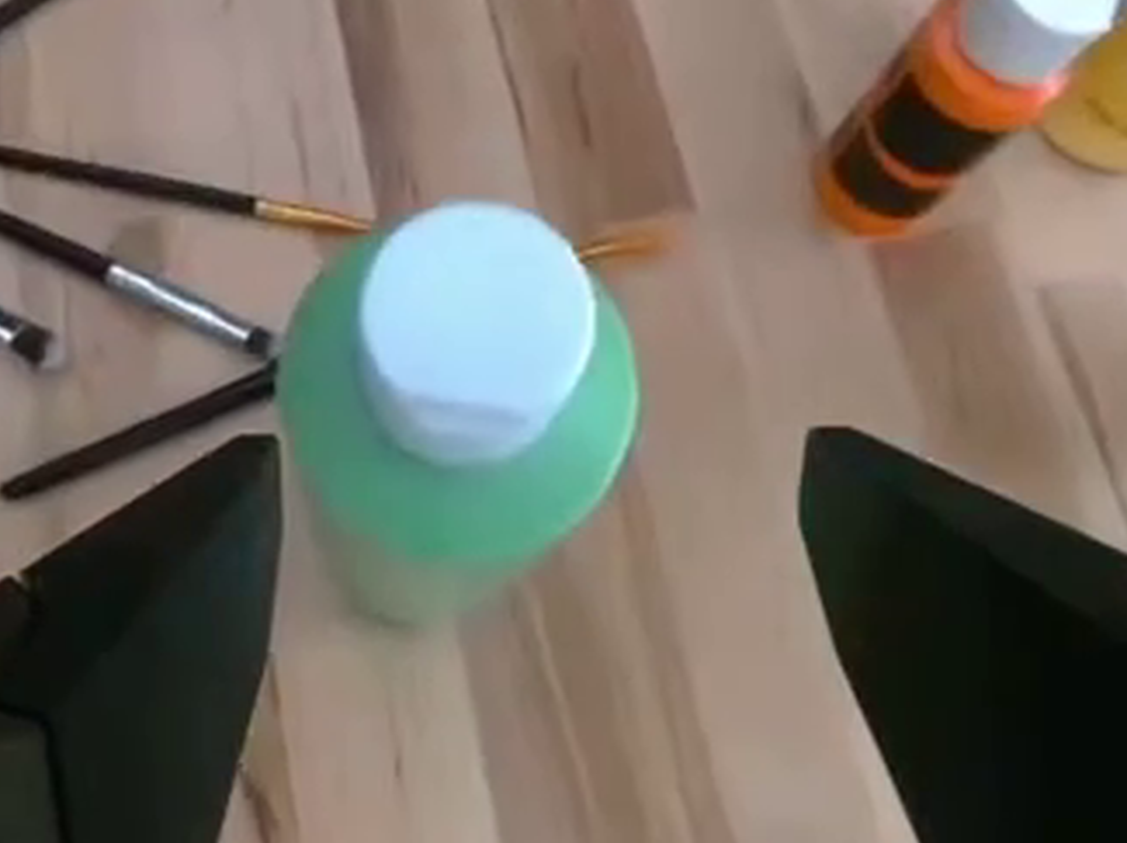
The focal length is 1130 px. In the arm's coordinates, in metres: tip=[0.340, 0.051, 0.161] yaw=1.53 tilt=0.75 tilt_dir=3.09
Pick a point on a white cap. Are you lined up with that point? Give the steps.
White cap: pixel (452, 404)
Going straight down, the gripper lands at: (535, 536)
Offset right in the picture ≈ -0.010 m
Offset up in the picture ≈ 0.012 m
Picture right, in the arm's axes = (cos(yaw), sin(yaw)) = (cos(1.53), sin(1.53)) = (0.041, 0.999)
Picture up, in the arm's axes = (-sin(yaw), cos(yaw)) = (-0.999, 0.041)
Move = offset right × picture right + offset up × picture up = -0.010 × (0.041, 0.999) + 0.012 × (-0.999, 0.041) = (-0.012, -0.009) m
Target = tip + move = (0.340, 0.051) + (-0.012, -0.009) = (0.328, 0.042) m
Distance to move = √((-0.012)² + (-0.009)²) = 0.015 m
Lined up (within 0.02 m)? 0.015 < 0.02, so yes
